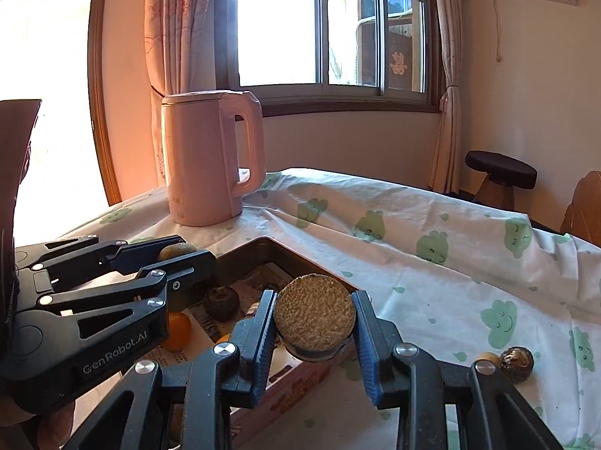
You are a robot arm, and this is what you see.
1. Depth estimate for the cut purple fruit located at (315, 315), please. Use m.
Somewhere near 0.102 m.
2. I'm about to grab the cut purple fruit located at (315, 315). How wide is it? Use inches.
Around 1.3 in across.
